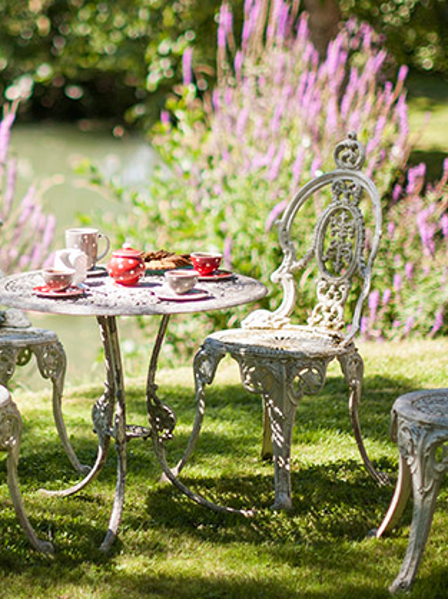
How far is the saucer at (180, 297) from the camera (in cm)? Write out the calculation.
Opposite edges: (154, 294), (213, 296)
Real size ≈ 18.5 cm
Size in pixels = sqrt((213 - 154)^2 + (296 - 294)^2) = 59 px
Focal length ≈ 1150 px
Depth = focal length * real size / size in pixels = 1150 * 18.5 / 59 = 360.6 cm
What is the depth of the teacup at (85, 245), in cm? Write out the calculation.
Opposite edges: (66, 229), (102, 259)
Real size ≈ 16.1 cm
Size in pixels = sqrt((102 - 66)^2 + (259 - 229)^2) = 47 px
Depth = focal length * real size / size in pixels = 1150 * 16.1 / 47 = 393.9 cm
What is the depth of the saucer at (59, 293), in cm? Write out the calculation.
Opposite edges: (31, 292), (86, 292)
Real size ≈ 17.3 cm
Size in pixels = 86 - 31 = 55 px
Depth = focal length * real size / size in pixels = 1150 * 17.3 / 55 = 361.7 cm
